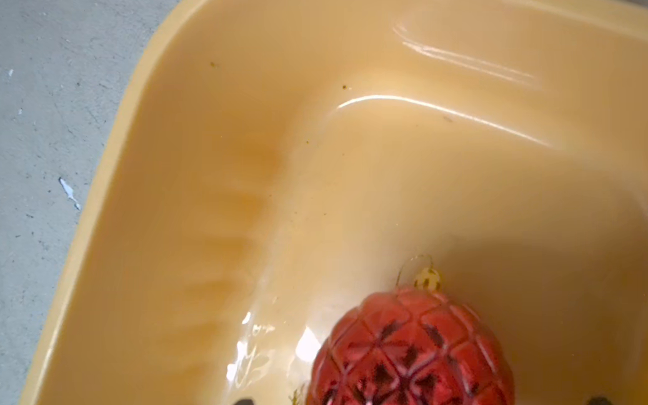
[request] How much farther from the camera is the surface at column 264, row 348 than the surface at column 387, row 377? Round it.
[reply] 0.07 m
[request] Tell me the distance from the camera to the surface at column 358, row 347. Round it.
[reply] 0.11 m
[request] Seen from the camera, which is farther off, the surface at column 145, row 388 or the surface at column 516, row 355?
[reply] the surface at column 145, row 388
[request] I need the actual distance from the surface at column 413, row 74 to the surface at column 264, row 348, not the on-screen one. Round it.
[reply] 0.11 m
[request] what is distance of the surface at column 29, row 388 to the camera
Round it.
[reply] 0.13 m
[request] is the surface at column 413, row 74 closer than 0.09 m to the camera
[reply] no
[request] Estimate, in the real 3D scene, the distance from the surface at column 145, row 388 to the surface at column 516, row 355. Round it.
[reply] 0.12 m
